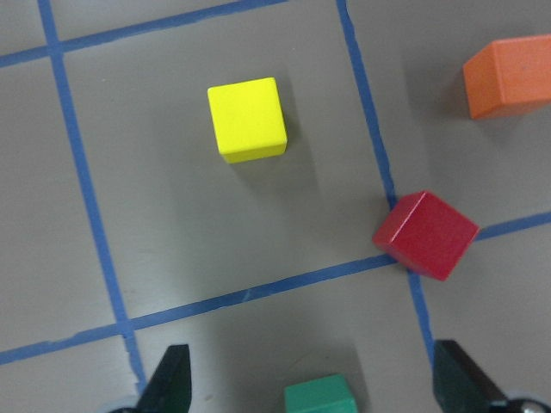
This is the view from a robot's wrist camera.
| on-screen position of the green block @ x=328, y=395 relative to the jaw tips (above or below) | below |
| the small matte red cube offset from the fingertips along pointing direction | 5 inches |
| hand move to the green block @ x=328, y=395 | 1 inch right, 4 inches down, 5 inches forward |
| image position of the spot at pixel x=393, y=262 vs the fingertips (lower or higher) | higher |
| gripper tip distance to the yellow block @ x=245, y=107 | 7 inches |
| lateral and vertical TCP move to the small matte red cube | 4 inches right, 1 inch up |
